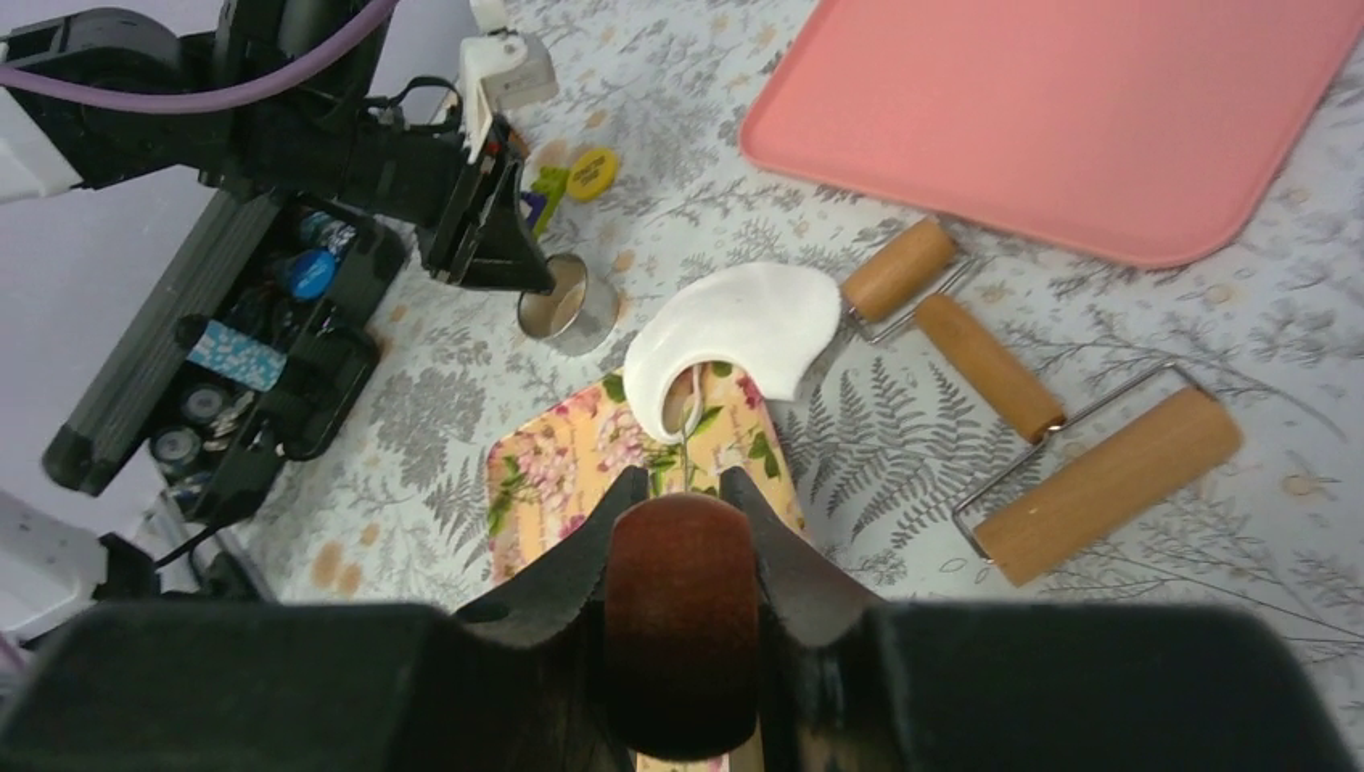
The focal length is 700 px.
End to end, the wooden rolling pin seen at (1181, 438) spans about 0.11 m.
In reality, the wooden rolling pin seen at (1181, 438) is 0.03 m wide.
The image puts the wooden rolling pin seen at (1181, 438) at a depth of 0.27 m.
